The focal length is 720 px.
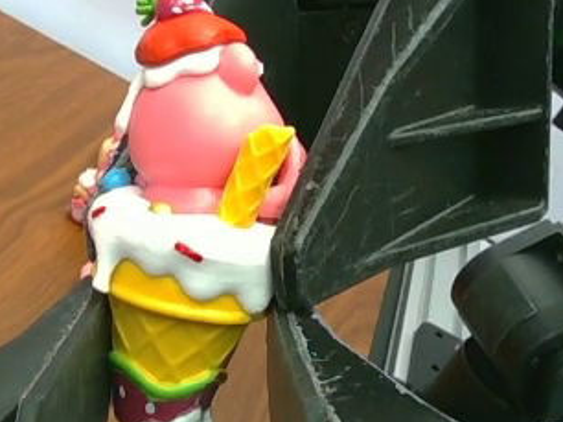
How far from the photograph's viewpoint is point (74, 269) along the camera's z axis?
44.8 cm

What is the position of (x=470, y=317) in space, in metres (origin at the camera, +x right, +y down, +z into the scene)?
(0.106, 0.060, 0.416)

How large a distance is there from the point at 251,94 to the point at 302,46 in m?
0.076

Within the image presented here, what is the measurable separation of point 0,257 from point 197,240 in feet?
1.146

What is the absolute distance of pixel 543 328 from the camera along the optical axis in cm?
37.7

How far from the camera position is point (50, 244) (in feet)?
1.498

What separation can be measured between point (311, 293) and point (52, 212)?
0.396 meters

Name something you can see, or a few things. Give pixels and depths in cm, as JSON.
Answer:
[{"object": "bear toy", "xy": [192, 159], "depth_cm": 12.2}]

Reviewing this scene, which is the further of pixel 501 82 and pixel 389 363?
pixel 389 363

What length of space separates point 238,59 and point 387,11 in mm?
35

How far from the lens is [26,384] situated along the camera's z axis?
0.294 ft

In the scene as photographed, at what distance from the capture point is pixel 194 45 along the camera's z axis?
0.122m

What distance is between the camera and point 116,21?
2.358 ft

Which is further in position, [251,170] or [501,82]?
[501,82]

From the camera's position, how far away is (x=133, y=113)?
12.9 cm

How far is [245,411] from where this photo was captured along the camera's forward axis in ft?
1.381

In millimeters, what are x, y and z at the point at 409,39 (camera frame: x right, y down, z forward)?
(24, -32, 135)

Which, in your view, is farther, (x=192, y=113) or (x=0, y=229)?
(x=0, y=229)
